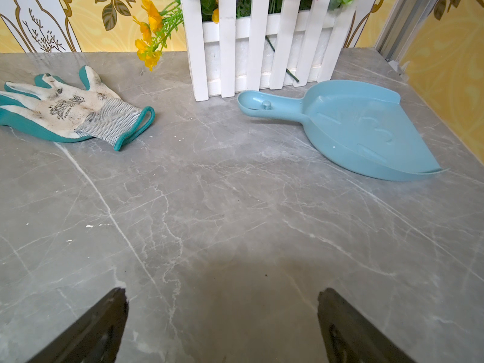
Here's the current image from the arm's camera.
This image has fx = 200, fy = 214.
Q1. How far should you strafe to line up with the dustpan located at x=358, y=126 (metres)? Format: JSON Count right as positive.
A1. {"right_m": 0.161}

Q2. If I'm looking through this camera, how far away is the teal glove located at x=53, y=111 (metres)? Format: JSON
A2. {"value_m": 0.260}

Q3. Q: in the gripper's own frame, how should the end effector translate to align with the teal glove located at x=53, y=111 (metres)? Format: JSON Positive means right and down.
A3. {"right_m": -0.212, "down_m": -0.047}

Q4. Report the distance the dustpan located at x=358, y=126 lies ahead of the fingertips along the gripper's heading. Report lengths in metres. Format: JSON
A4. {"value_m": 0.178}

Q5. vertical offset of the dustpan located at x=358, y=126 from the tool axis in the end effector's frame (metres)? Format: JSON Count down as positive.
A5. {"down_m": -0.036}

